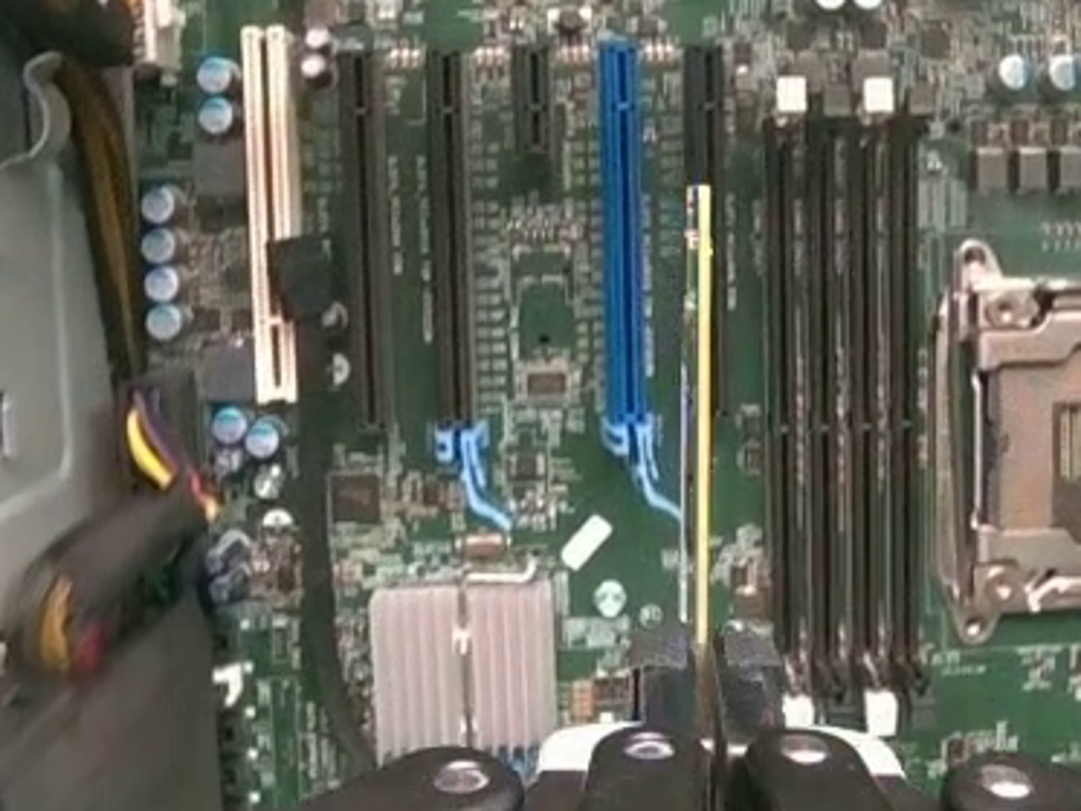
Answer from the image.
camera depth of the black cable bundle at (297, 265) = 0.253 m
